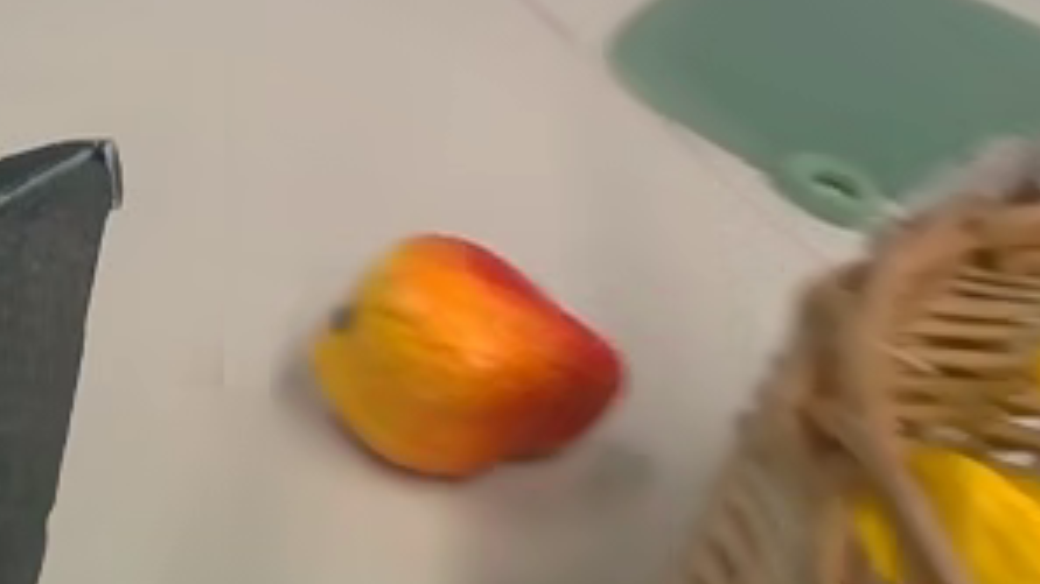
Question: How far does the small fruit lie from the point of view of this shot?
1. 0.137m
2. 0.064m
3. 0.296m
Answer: 3. 0.296m

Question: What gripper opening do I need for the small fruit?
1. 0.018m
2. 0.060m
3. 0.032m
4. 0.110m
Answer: 2. 0.060m

